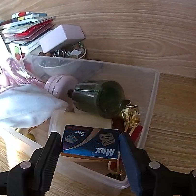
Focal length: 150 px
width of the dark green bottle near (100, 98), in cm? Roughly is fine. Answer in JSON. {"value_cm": 4}
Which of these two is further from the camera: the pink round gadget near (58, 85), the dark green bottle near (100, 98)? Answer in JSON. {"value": "pink round gadget"}
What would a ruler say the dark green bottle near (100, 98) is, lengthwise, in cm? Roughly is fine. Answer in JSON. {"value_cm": 6}
